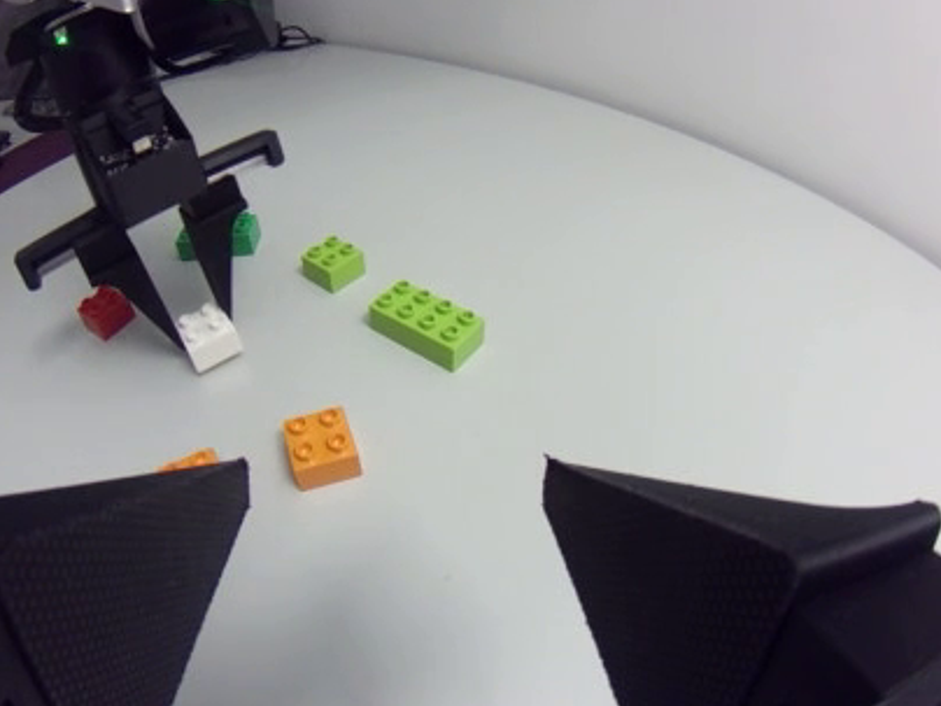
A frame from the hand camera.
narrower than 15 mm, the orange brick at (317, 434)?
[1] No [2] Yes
1
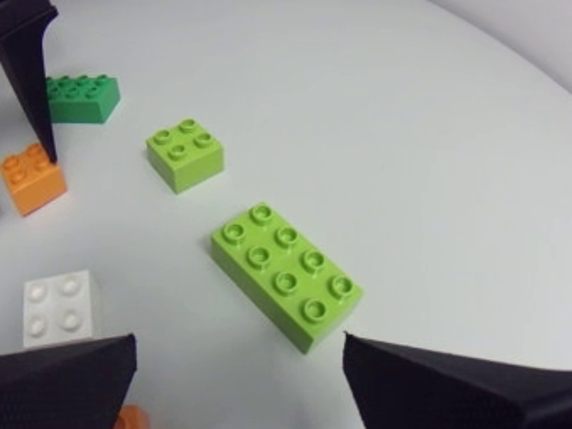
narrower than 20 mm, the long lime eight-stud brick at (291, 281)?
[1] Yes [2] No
2
